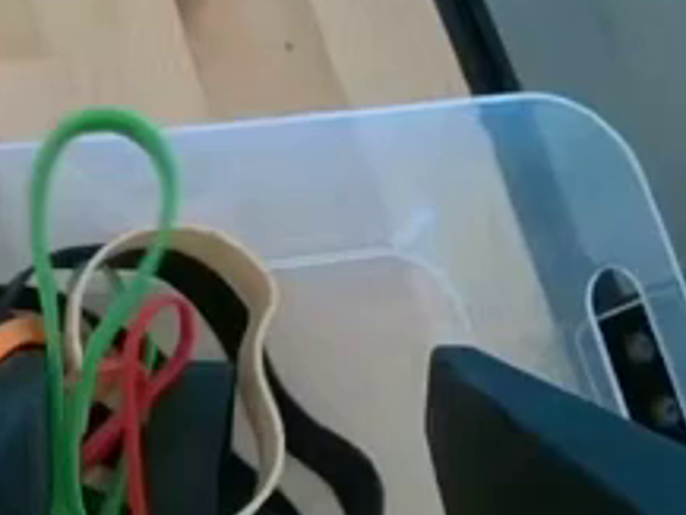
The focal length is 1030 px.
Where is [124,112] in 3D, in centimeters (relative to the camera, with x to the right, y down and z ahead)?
(-6.3, -4.2, 28.9)

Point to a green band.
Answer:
[67,308]

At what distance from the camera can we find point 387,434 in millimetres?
308

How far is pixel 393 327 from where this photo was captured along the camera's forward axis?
0.320 metres

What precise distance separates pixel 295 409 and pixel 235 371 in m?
0.026

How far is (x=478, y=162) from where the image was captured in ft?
1.149

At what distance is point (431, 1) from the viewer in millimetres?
368

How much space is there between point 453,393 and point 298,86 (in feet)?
0.801

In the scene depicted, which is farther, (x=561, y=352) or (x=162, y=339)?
(x=561, y=352)

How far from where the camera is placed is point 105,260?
10.11 inches

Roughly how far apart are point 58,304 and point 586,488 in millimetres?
186

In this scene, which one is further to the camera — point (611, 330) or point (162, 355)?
point (611, 330)

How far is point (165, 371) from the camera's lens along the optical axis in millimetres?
249

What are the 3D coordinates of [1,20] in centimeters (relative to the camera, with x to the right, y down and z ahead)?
(-10.7, -7.5, 30.7)

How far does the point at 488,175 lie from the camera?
0.350 m

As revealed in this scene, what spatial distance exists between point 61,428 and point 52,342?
0.020 m

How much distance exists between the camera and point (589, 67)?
57.29 inches

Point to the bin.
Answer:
(548, 169)
